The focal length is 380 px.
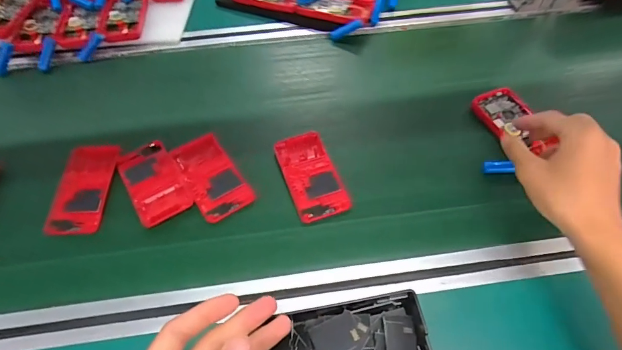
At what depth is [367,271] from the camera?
42.2 centimetres

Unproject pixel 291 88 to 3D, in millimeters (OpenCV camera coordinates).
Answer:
(-31, -141, 623)

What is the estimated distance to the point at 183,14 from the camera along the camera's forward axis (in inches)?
26.53

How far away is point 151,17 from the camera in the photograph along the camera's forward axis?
658 millimetres

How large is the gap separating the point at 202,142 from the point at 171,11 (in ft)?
1.020

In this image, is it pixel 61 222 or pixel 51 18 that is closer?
pixel 61 222

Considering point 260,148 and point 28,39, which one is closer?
point 260,148

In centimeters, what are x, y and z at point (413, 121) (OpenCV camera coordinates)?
(15.7, -8.2, 58.8)

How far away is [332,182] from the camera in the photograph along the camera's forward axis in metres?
0.470

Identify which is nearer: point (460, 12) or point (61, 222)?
point (61, 222)

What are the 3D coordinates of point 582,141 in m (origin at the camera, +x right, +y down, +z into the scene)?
(0.246, -0.031, 0.349)

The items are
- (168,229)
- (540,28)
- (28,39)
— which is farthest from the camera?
(540,28)

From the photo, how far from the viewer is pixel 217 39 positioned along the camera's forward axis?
659 millimetres

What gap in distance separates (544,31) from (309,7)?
0.429 m

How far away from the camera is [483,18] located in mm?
681

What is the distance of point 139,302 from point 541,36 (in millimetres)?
771

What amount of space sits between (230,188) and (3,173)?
0.984 feet

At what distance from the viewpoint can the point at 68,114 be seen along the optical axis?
2.062 ft

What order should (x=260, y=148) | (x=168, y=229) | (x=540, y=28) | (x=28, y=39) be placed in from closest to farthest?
(x=168, y=229), (x=260, y=148), (x=28, y=39), (x=540, y=28)

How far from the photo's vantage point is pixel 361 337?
330mm

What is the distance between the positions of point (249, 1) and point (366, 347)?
596mm

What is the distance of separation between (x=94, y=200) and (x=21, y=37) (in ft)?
1.163

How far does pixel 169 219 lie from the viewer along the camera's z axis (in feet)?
1.477
